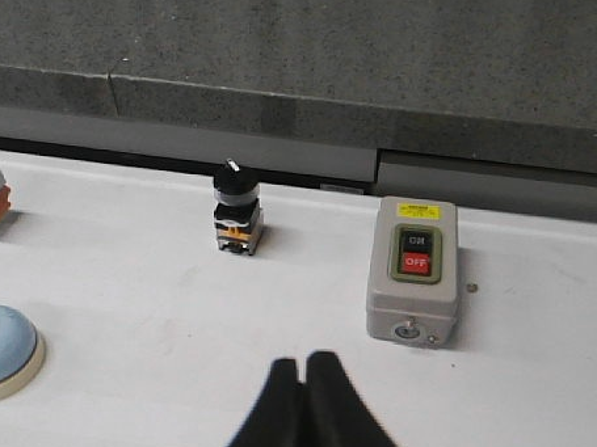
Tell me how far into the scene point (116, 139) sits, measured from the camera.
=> 0.586 metres
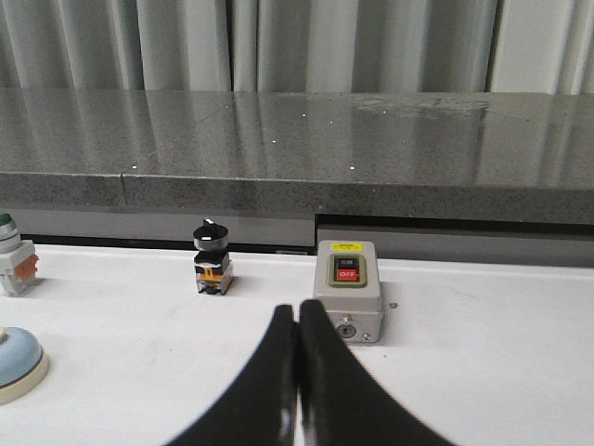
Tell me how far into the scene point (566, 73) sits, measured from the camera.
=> 0.989 metres
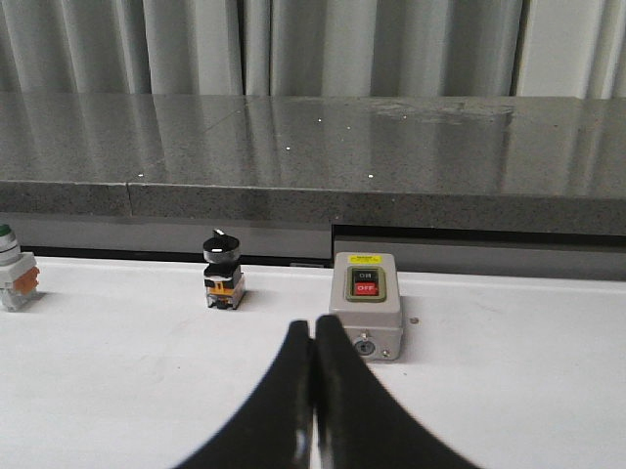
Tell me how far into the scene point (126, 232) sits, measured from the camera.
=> 0.558 metres
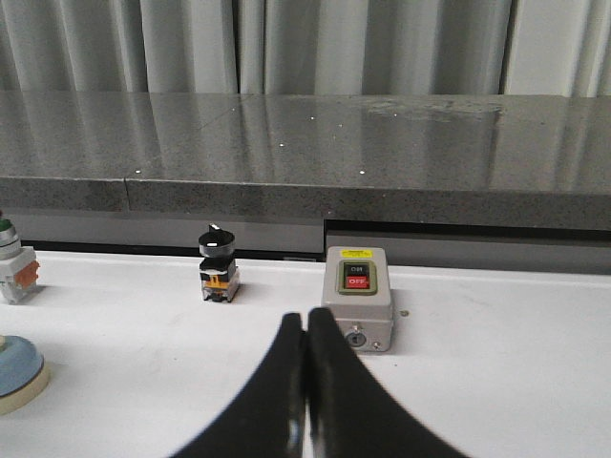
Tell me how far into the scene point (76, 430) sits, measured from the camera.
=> 0.330 metres
